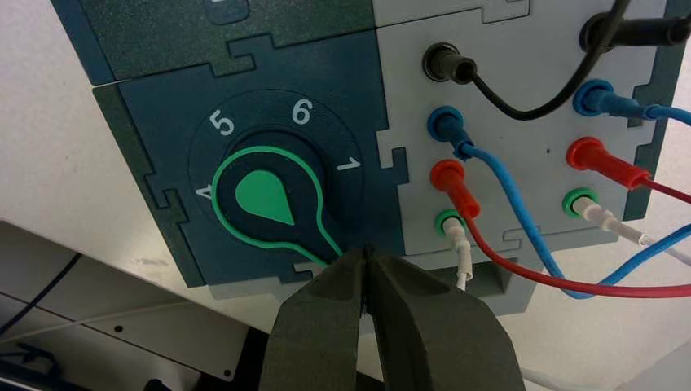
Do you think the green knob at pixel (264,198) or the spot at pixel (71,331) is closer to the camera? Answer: the green knob at pixel (264,198)
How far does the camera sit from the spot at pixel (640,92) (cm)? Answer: around 13.0 centimetres
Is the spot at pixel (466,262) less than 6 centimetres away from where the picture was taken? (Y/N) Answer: N
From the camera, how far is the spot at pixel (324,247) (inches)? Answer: around 5.6 inches
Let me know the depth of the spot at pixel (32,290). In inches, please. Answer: around 15.1 inches
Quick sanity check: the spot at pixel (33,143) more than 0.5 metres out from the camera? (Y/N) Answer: N
